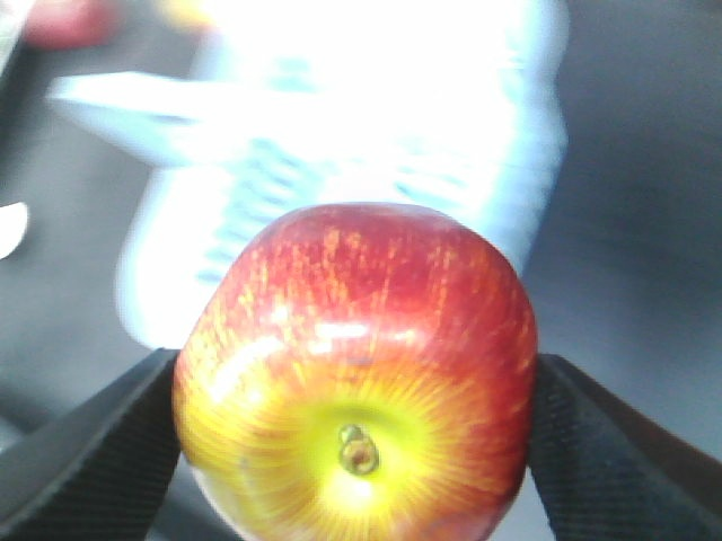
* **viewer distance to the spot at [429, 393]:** 10cm
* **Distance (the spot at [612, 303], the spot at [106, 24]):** 71cm
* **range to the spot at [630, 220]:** 40cm
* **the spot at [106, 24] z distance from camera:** 75cm
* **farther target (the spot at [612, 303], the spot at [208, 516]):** the spot at [208, 516]
